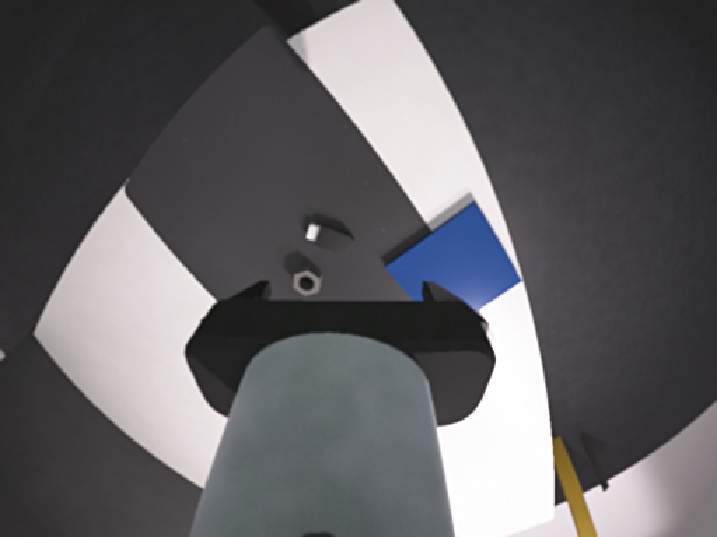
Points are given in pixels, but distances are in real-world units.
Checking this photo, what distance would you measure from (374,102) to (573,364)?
1550mm

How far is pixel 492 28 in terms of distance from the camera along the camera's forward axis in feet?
2.04

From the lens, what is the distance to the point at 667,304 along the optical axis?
3.344 feet

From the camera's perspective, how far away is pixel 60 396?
16.67 inches

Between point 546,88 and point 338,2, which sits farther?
point 546,88

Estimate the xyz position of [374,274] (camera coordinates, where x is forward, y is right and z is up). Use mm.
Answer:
(303, 16, -6)

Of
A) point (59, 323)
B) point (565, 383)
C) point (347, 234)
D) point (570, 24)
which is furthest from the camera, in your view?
point (565, 383)

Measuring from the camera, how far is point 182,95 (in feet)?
2.42

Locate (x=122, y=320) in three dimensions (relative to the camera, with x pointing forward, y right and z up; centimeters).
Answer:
(35.7, -35.6, -7.9)

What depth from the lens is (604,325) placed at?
1.08m

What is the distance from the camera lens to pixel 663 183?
0.76m

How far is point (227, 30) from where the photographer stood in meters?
0.65

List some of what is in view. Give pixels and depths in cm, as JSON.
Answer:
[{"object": "nut", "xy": [303, 284], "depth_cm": 30.6}, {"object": "plug", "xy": [331, 238], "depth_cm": 27.7}, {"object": "tile", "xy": [458, 260], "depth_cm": 28.5}]

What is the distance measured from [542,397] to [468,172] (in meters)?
0.38

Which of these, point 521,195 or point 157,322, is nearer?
point 157,322

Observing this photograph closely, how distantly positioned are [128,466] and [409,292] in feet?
2.70

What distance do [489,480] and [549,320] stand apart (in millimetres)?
768

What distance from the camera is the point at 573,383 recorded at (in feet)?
4.12
